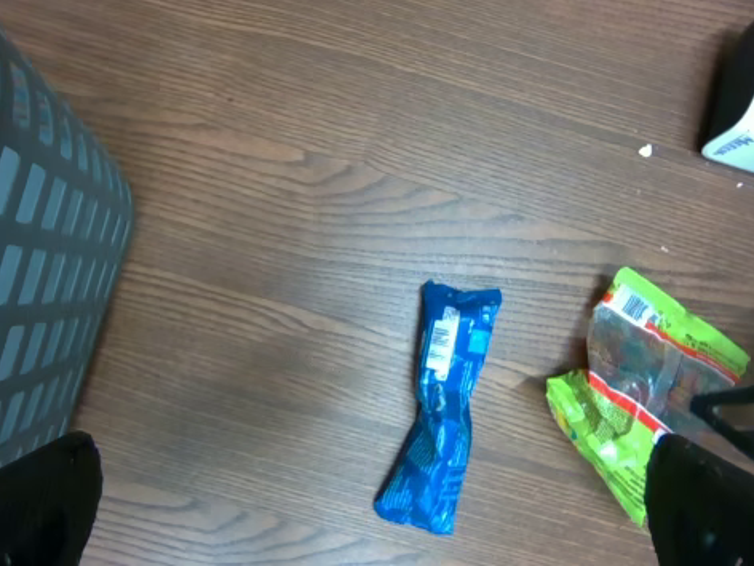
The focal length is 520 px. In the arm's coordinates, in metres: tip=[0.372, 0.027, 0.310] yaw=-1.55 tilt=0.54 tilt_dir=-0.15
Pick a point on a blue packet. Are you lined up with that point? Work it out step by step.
Blue packet: at (419, 496)
Going straight down, the gripper lands at: (323, 350)
Gap right in the picture ≈ 0.071 m
Gap up in the picture ≈ -0.104 m
Picture right, in the arm's axes = (cos(yaw), sin(yaw)) = (cos(-1.55), sin(-1.55)) = (0.021, -1.000)
Picture up, in the arm's axes = (-sin(yaw), cos(yaw)) = (1.000, 0.021)
Move = gap right × picture right + gap up × picture up = 0.071 × (0.021, -1.000) + (-0.104) × (1.000, 0.021) = (-0.103, -0.073) m
Target = tip + move = (0.372, 0.027) + (-0.103, -0.073) = (0.269, -0.046) m
Distance to move = √((-0.103)² + (-0.073)²) = 0.126 m
Lined up (within 0.02 m)? 0.126 ≥ 0.02, so no
